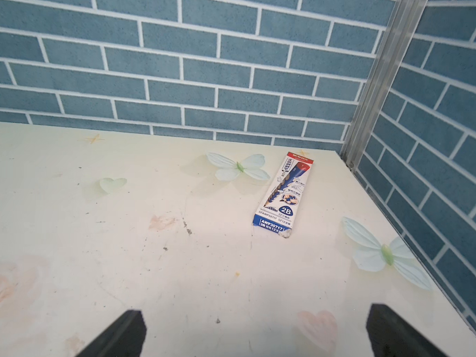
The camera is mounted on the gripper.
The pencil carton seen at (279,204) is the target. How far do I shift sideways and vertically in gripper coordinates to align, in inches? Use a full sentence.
The in-plane displacement from the gripper axis to the pencil carton seen at (279,204) amounts to 1.5 inches right and 3.0 inches down.
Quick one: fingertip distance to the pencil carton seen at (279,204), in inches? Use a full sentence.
The gap from the gripper tips to the pencil carton seen at (279,204) is around 8.7 inches.
